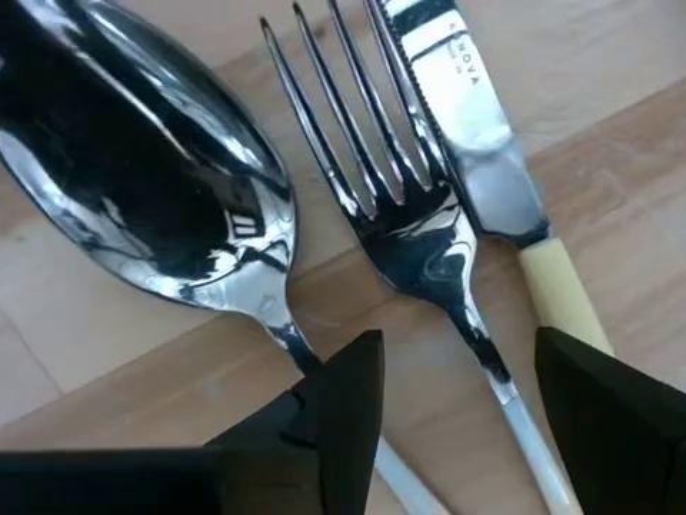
The fork appears at a camera distance of 105 millimeters.
To line the gripper up with the spoon, it should move 60 millimeters to the left and 45 millimeters up.
The left-right offset of the fork with respect to the end effector is 18 millimeters to the left.
Distance from the claw tips to the cream-handled knife is estimated at 38 millimeters.
Relative to the camera, the spoon sits at a depth of 83 millimeters.
For pointing at the fork, the required shift in the wrist image is up.
